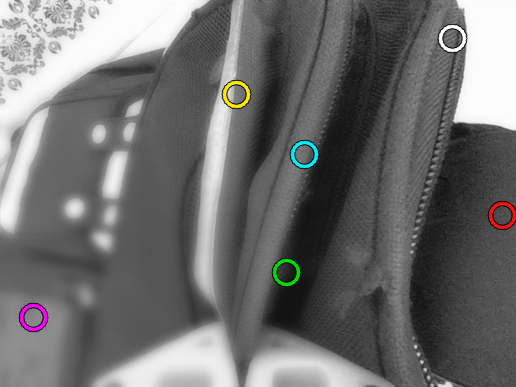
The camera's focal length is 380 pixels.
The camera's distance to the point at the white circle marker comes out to 0.076m.
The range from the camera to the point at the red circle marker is 0.082m.
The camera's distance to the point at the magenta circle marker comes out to 0.284m.
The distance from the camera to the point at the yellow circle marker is 0.086m.
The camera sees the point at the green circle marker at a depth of 0.086m.
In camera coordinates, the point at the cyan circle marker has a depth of 0.070m.
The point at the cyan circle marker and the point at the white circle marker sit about 0.038m from each other.
